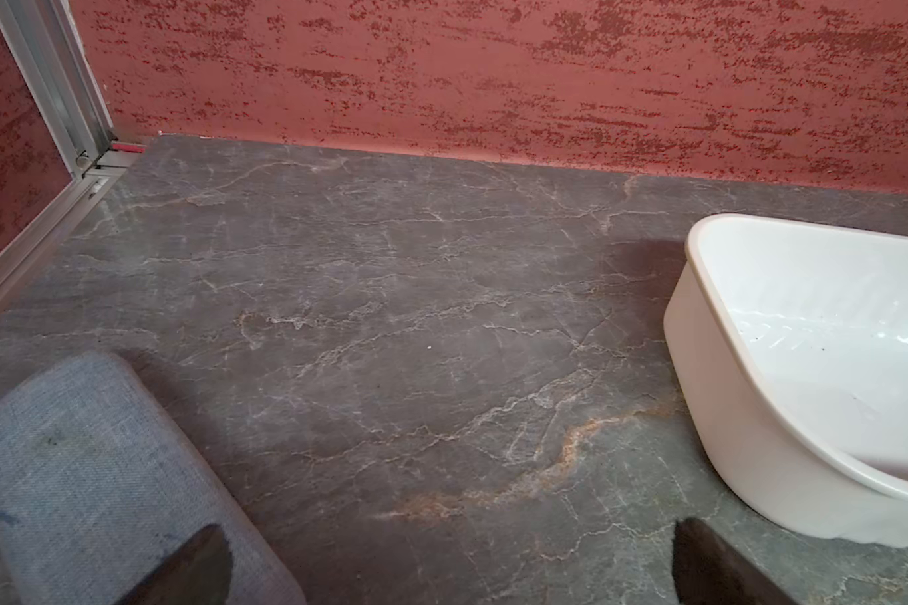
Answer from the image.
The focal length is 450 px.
Question: How much more forward travel do the fingers need to be level with the white tub at 884,365?
Answer: 170 mm

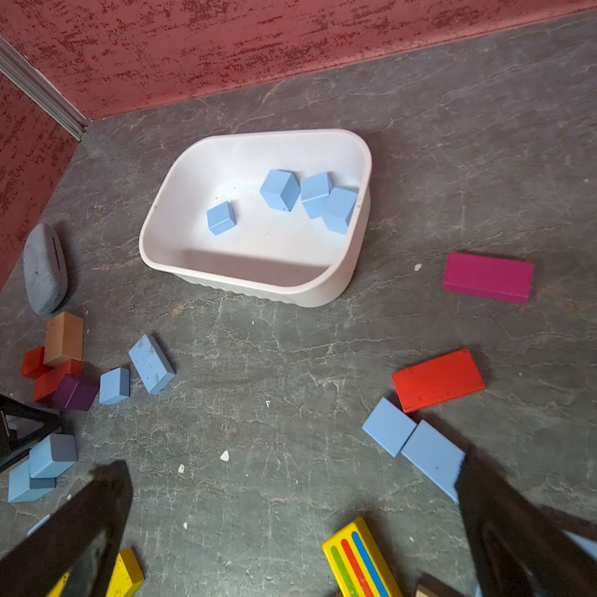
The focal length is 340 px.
Question: How much more forward travel do the fingers need to be level with the blue cube at 280,187?
Answer: 313 mm

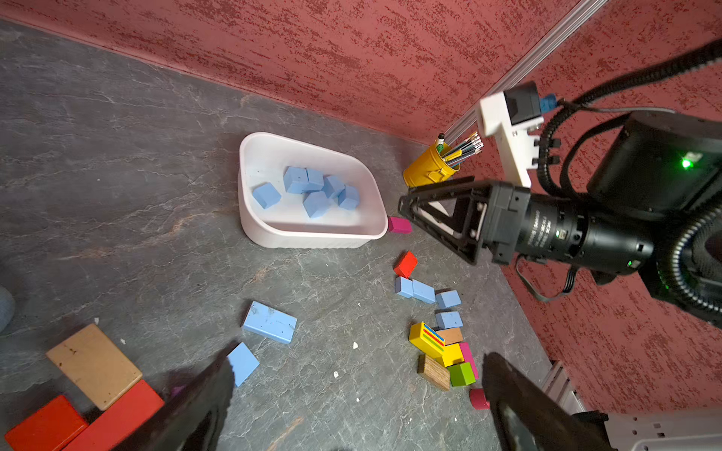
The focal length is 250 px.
Question: How much more forward travel do the fingers need to be level with the blue brick at 267,194?
Answer: 302 mm

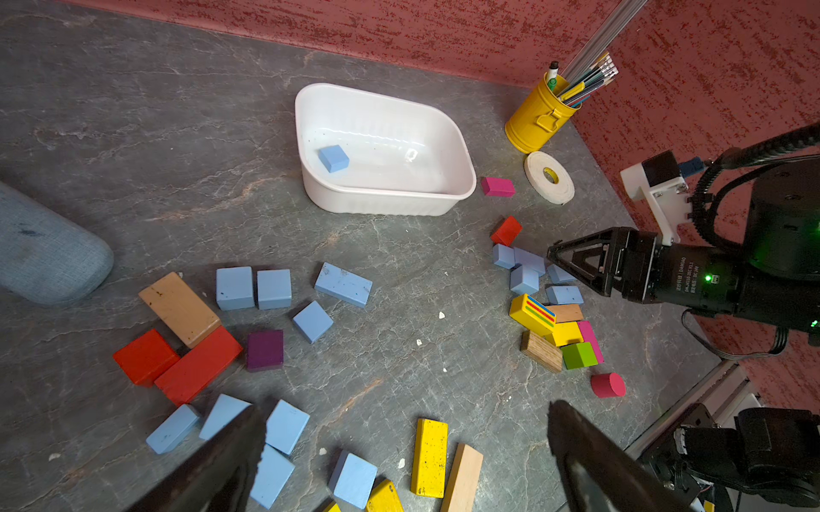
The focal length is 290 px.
Question: How much more forward travel do the fingers need to be level with the blue cube at 271,280?
Answer: 182 mm

